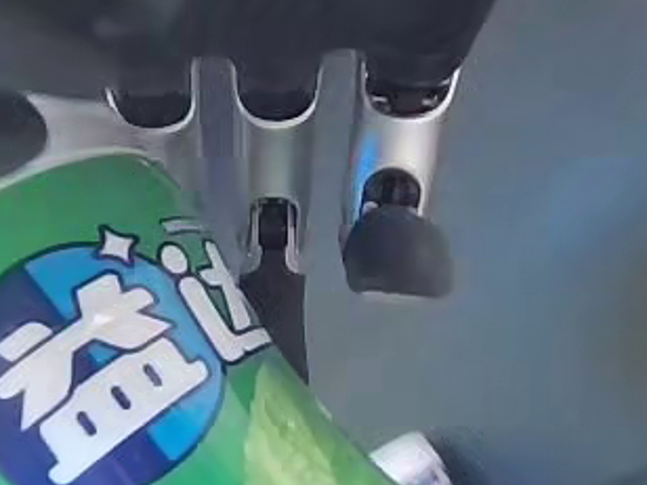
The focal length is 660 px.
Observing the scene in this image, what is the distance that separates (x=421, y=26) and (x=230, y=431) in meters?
0.055

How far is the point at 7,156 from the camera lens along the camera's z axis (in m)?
0.067

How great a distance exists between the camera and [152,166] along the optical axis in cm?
10.1

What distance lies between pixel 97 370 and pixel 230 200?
0.237 ft

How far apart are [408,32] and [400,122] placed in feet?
0.153

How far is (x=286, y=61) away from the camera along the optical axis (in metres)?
0.084

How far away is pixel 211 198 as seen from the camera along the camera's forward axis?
143 mm

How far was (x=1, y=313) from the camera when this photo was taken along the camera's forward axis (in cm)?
7.8

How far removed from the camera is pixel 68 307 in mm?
80

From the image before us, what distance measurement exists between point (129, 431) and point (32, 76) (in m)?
0.042

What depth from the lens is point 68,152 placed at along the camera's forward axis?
0.090m

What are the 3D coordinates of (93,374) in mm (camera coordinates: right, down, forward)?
(-28, 16, 78)

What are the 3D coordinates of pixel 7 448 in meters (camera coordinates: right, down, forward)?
(-0.038, 0.025, 0.075)

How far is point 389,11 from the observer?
0.264 ft
